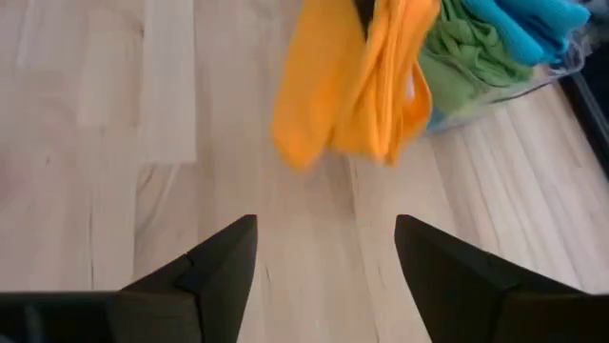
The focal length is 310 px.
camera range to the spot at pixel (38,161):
23 centimetres
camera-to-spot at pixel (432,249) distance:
8 centimetres
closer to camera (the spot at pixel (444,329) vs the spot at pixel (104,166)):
The spot at pixel (444,329)
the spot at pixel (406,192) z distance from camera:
31 centimetres
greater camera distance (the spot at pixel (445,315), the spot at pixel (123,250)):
The spot at pixel (123,250)
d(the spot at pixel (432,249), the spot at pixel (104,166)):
25 centimetres
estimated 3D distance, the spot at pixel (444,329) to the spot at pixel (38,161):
28 centimetres
